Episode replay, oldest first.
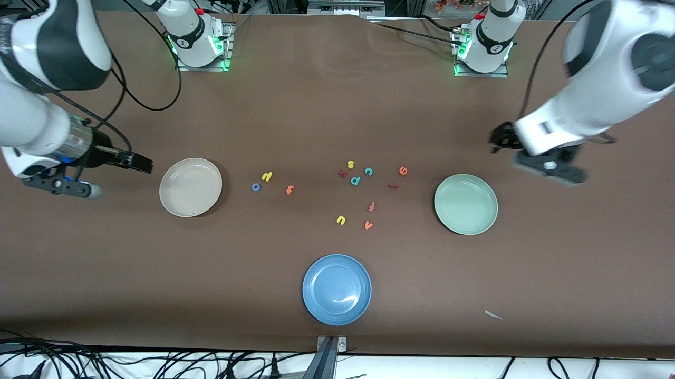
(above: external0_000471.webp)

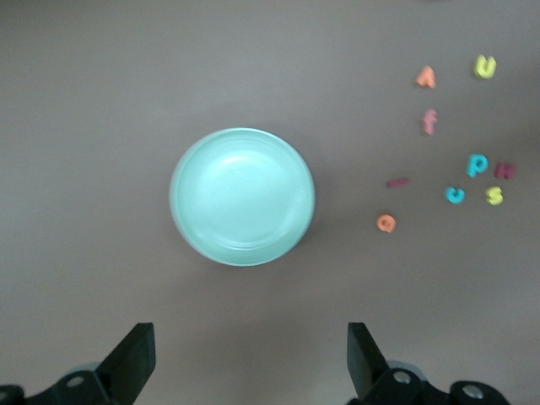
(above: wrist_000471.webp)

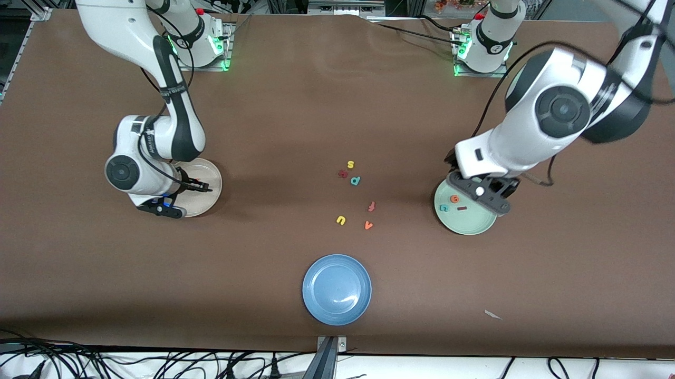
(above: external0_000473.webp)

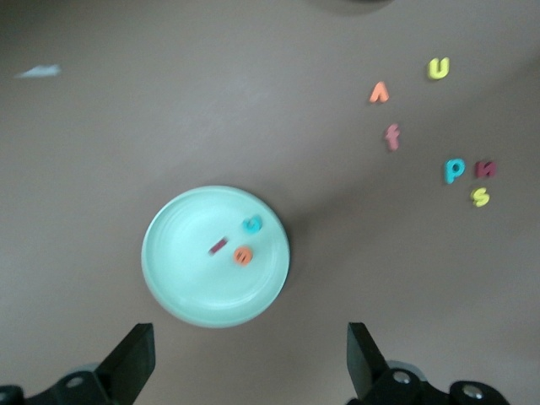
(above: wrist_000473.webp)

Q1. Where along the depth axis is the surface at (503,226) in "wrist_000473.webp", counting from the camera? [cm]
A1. Approx. 47.6 cm.

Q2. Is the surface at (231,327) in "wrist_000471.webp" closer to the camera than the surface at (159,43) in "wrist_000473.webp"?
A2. No.

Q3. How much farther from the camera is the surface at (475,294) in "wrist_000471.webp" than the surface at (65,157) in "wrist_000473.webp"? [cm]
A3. 10.0 cm.

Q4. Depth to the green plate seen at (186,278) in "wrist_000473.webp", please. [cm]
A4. Approx. 46.2 cm.

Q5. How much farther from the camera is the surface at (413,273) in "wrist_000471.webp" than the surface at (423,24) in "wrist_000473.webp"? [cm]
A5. 10.1 cm.

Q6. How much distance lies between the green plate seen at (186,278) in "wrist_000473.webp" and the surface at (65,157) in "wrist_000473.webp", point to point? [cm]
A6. Approx. 23.1 cm.

